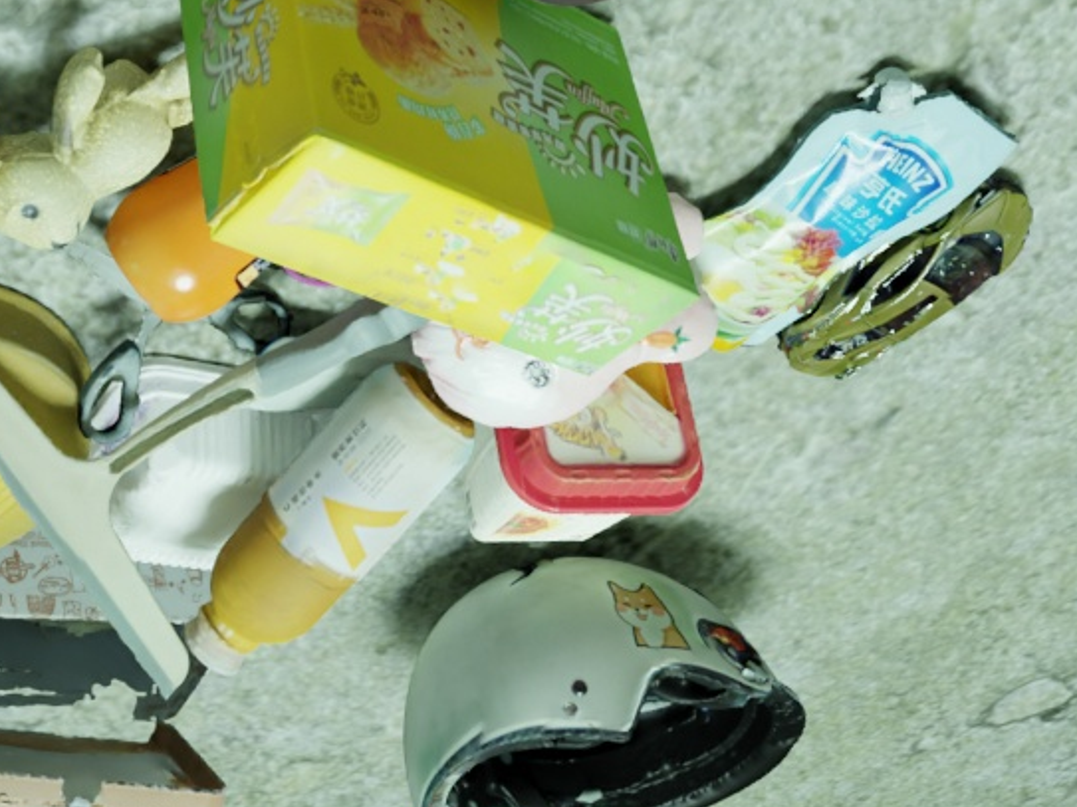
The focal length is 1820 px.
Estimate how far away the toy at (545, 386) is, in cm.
91.6
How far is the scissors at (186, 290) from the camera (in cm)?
89.7
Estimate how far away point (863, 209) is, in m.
0.924
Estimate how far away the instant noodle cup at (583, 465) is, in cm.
100.5
